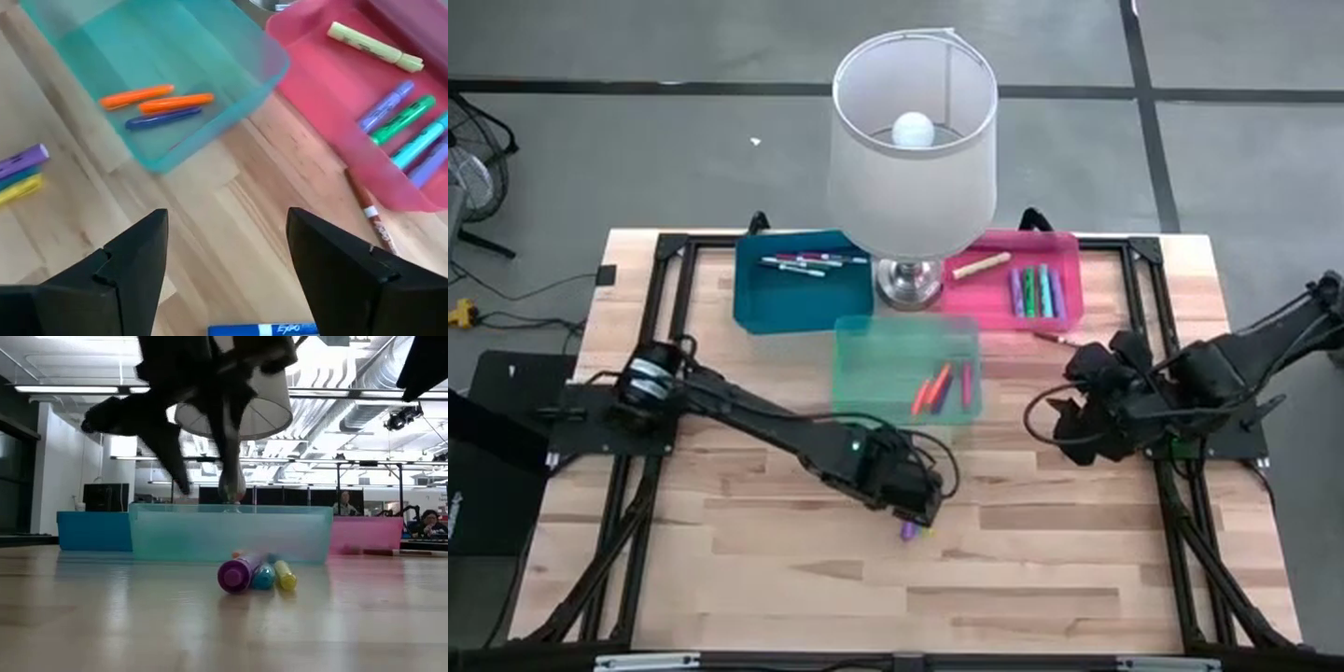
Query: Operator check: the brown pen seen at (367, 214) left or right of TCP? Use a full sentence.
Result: For alignment with the brown pen seen at (367, 214), the direction of travel is right.
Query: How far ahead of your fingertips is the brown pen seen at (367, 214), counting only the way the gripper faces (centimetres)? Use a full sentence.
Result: The approach depth from the fingertips to the brown pen seen at (367, 214) is about 18.4 centimeters.
